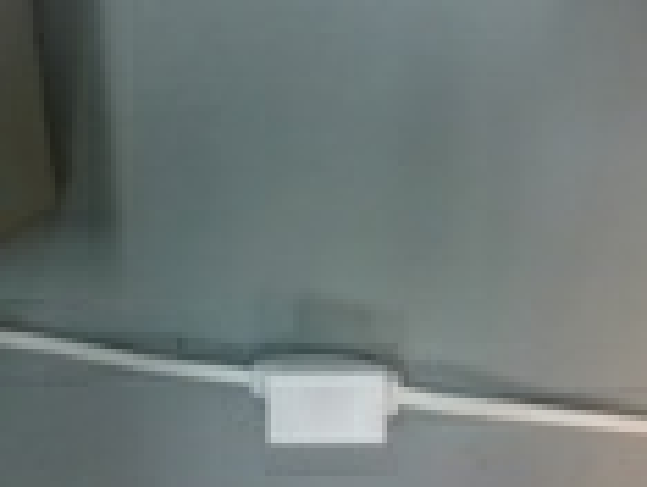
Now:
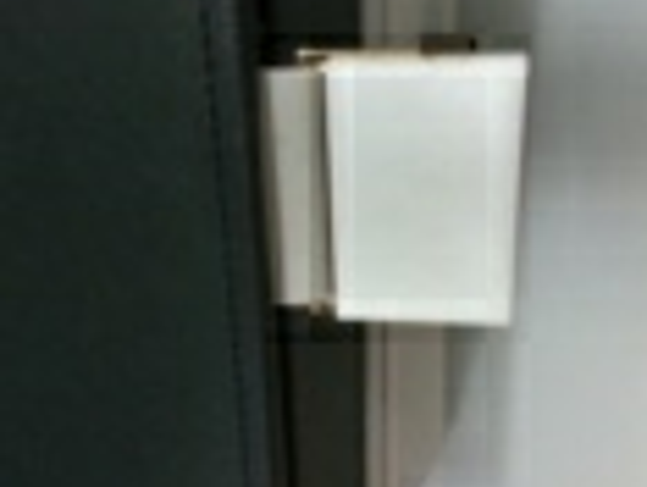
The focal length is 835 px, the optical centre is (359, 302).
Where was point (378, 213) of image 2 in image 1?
out of view
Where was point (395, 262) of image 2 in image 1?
out of view
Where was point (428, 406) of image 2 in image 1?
[25, 141]
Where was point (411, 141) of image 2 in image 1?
out of view
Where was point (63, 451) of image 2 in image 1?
out of view
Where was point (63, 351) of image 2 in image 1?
out of view
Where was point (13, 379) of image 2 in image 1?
out of view
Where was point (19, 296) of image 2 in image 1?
out of view
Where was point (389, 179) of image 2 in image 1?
out of view
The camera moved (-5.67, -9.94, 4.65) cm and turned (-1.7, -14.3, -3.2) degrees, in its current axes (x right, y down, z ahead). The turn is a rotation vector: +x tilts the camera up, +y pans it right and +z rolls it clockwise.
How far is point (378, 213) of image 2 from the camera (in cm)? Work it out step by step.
Same point in image 1: out of view, so can't triangulate
Depth ≈ 13.7 cm
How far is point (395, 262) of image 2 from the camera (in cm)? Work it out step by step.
Same point in image 1: out of view, so can't triangulate
Depth ≈ 14.0 cm
